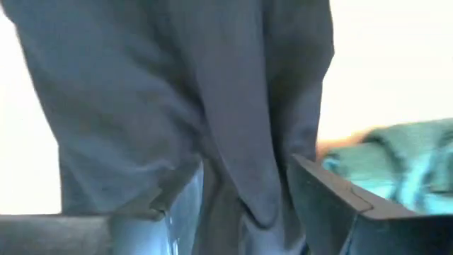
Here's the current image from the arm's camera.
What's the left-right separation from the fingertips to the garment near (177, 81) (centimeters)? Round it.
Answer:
Left by 5 cm
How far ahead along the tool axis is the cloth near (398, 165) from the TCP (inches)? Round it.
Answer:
Approx. 2 in
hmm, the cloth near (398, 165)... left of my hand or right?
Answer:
Right
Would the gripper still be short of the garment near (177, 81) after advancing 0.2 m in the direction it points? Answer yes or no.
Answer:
No
